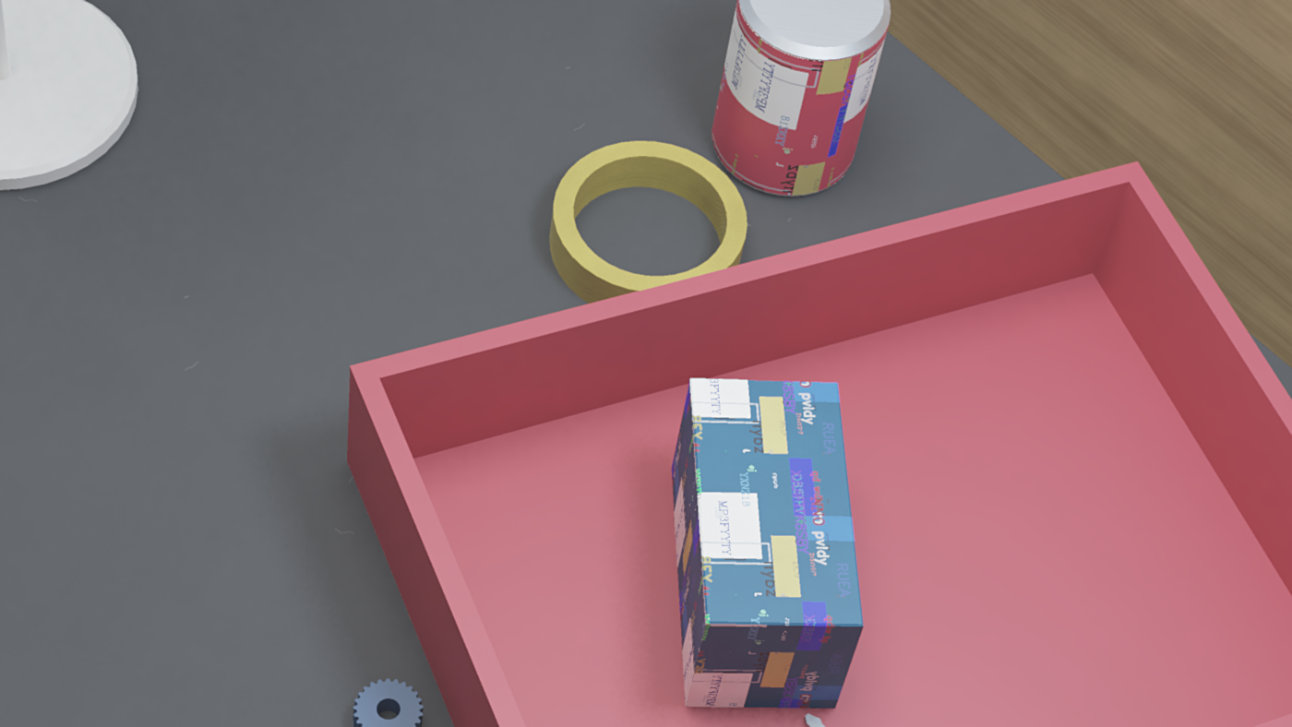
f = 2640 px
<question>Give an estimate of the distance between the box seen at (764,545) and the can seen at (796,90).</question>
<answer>About 0.8 feet</answer>
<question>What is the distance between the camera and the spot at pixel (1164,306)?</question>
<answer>About 4.2 feet</answer>
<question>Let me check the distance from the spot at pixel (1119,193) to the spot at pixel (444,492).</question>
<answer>About 1.2 feet</answer>
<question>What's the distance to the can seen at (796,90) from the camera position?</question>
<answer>About 4.2 feet</answer>
